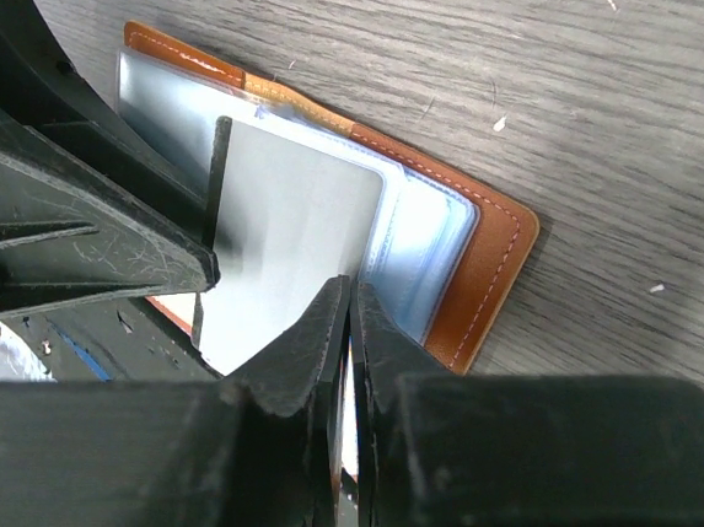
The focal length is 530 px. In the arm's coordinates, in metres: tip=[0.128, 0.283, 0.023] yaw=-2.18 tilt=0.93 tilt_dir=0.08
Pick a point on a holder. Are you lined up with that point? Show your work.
Holder: pixel (495, 243)
Spot straight below the gripper: (371, 284)
Error right in the image ≈ 0.040 m
Error up in the image ≈ 0.019 m
Image right, in the arm's axes = (cos(yaw), sin(yaw)) = (cos(-2.18), sin(-2.18)) = (-0.572, -0.820)
Image up, in the arm's axes = (-sin(yaw), cos(yaw)) = (0.820, -0.572)
Move = error right × image right + error up × image up = 0.040 × (-0.572, -0.820) + 0.019 × (0.820, -0.572) = (-0.007, -0.044) m
Target = tip + move = (0.128, 0.283) + (-0.007, -0.044) = (0.121, 0.239) m
Length of the move = √((-0.007)² + (-0.044)²) = 0.045 m
Lined up (within 0.02 m)? 0.045 ≥ 0.02, so no
